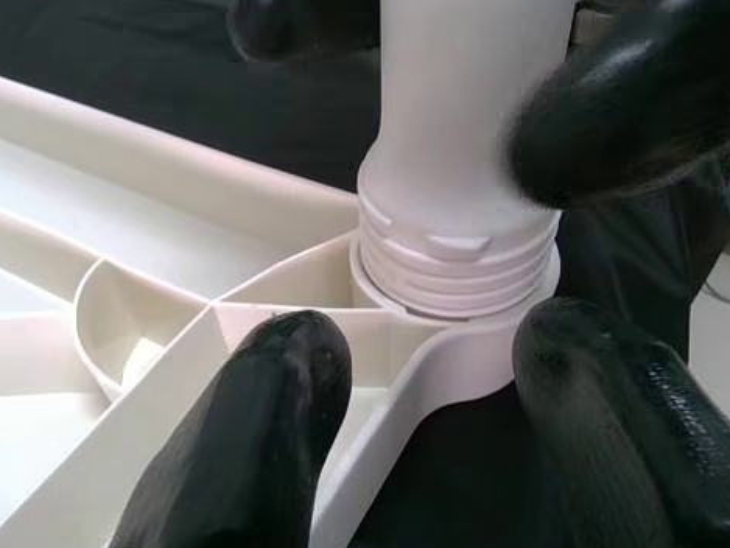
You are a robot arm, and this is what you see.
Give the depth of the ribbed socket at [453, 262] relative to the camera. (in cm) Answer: roughly 15.4 centimetres
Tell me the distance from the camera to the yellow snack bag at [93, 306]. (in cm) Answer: not in view
